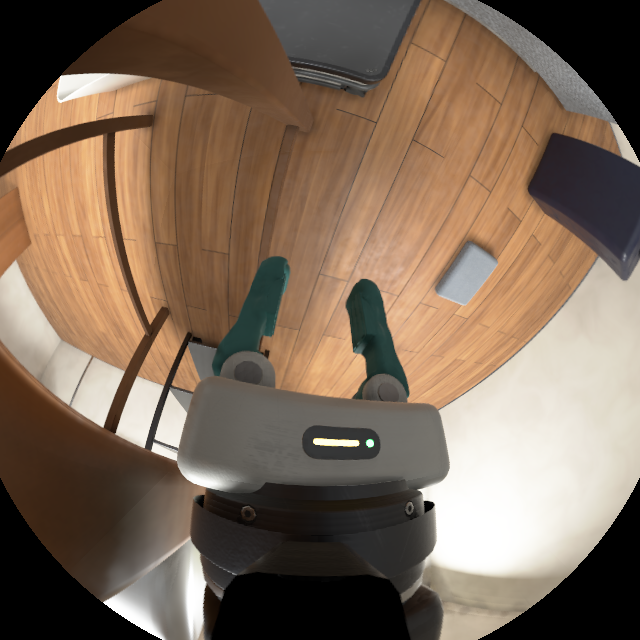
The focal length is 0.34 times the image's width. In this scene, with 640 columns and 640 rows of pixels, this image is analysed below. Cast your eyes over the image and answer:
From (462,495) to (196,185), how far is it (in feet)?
10.25

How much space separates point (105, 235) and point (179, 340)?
84.7 centimetres

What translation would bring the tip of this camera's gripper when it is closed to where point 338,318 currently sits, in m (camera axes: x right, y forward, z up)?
(0.093, 0.955, -0.013)

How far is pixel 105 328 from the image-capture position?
1.20 meters

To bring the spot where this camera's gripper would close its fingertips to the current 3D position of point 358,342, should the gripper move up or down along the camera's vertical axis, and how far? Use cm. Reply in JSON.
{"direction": "down", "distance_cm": 3.1}

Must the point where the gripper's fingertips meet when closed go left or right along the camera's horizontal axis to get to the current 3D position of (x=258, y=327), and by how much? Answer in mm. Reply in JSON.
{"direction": "left", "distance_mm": 24}

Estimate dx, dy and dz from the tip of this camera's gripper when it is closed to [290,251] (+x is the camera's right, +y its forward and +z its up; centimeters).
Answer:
(-11.6, 68.8, 24.9)

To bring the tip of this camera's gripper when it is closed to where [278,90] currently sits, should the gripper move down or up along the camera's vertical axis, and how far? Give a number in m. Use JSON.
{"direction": "up", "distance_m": 0.180}

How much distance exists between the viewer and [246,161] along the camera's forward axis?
547 mm

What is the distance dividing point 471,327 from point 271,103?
4.683 feet

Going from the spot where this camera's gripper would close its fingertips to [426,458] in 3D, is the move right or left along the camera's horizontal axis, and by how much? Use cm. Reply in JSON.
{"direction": "right", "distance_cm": 2.8}

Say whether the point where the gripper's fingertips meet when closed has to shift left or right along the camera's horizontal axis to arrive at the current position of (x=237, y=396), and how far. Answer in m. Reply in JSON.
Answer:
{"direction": "left", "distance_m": 0.018}

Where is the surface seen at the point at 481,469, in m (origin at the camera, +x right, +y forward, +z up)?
(1.579, 1.311, -1.462)

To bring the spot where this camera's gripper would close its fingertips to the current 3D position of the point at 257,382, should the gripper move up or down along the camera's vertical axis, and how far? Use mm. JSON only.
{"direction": "down", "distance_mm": 39}

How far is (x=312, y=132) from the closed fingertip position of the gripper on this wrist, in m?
0.67

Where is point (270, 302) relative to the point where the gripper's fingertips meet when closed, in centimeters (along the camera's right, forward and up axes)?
(-2.1, -3.2, -1.3)

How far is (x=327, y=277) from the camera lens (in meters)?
0.90

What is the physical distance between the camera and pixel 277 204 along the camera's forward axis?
1.563 ft

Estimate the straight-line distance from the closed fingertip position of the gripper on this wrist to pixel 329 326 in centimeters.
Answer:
100.2

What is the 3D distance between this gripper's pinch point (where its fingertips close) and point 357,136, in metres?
0.67
